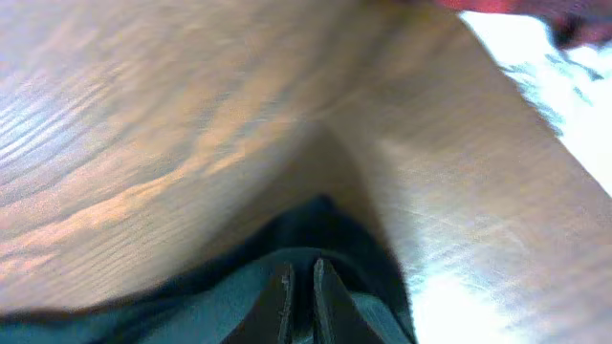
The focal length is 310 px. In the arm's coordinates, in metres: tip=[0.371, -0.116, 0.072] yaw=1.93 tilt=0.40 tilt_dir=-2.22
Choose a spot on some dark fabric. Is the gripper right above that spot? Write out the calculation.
Dark fabric: pixel (307, 234)
Where the gripper would land: (336, 219)
Offset right in the image ≈ -0.017 m
Offset up in the image ≈ -0.010 m
Image right, in the arm's axes = (cos(yaw), sin(yaw)) = (cos(1.93), sin(1.93)) = (-0.352, 0.936)
Image up, in the arm's axes = (-sin(yaw), cos(yaw)) = (-0.936, -0.352)
Move = offset right × image right + offset up × image up = -0.017 × (-0.352, 0.936) + (-0.010) × (-0.936, -0.352) = (0.015, -0.012) m
New position = tip + move = (0.371, -0.116) + (0.015, -0.012) = (0.386, -0.128) m
Distance to move = √(0.015² + (-0.012)²) = 0.019 m
Lined up (within 0.02 m)? 0.019 < 0.02, so yes
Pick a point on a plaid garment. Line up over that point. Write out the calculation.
Plaid garment: pixel (579, 18)
Where the gripper would land: (336, 219)
Offset right in the image ≈ 0.092 m
Offset up in the image ≈ 0.089 m
Image right, in the arm's axes = (cos(yaw), sin(yaw)) = (cos(1.93), sin(1.93)) = (-0.352, 0.936)
Image up, in the arm's axes = (-sin(yaw), cos(yaw)) = (-0.936, -0.352)
Move = offset right × image right + offset up × image up = 0.092 × (-0.352, 0.936) + 0.089 × (-0.936, -0.352) = (-0.116, 0.055) m
New position = tip + move = (0.371, -0.116) + (-0.116, 0.055) = (0.255, -0.061) m
Distance to move = √((-0.116)² + 0.055²) = 0.128 m
Lined up before moving (within 0.02 m)? 0.128 ≥ 0.02, so no
